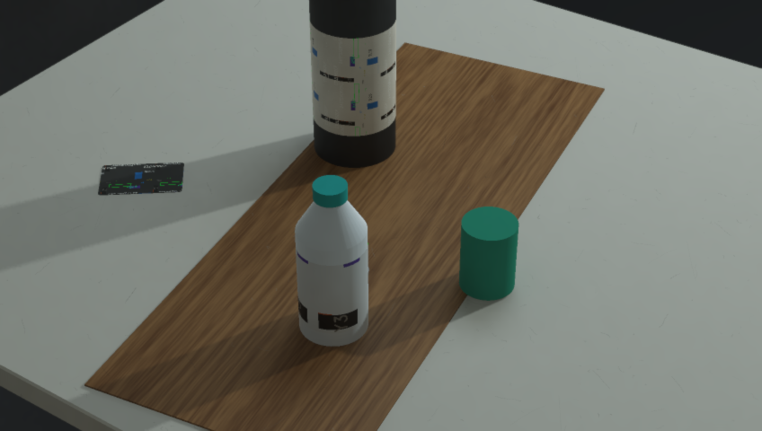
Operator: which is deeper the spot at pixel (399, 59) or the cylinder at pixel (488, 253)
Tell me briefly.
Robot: The spot at pixel (399, 59) is farther.
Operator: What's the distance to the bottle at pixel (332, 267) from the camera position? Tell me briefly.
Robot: Around 120 cm.
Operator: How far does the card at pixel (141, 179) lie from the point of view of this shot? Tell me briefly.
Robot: I'd estimate 147 cm.
